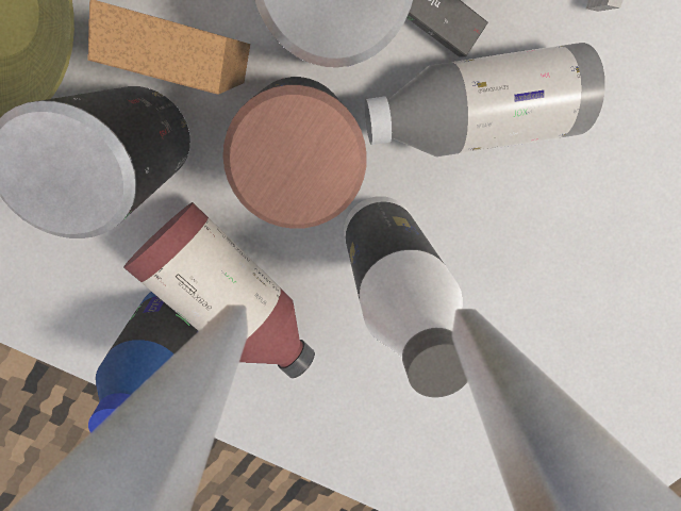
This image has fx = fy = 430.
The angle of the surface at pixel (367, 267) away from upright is 0°.
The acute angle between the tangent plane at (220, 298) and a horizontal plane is 20°.
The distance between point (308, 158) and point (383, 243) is 7.5 centimeters.
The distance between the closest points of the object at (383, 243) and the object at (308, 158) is 3.6 centimeters.
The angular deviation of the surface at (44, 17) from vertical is 42°.
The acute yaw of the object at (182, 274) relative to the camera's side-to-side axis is 51°.
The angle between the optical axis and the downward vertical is 25°.
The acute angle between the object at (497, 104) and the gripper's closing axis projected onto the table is 9°.
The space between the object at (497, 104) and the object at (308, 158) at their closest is 1.2 centimeters.
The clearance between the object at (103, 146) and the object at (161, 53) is 1.9 centimeters.
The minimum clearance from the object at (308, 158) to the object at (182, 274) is 5.0 centimeters.
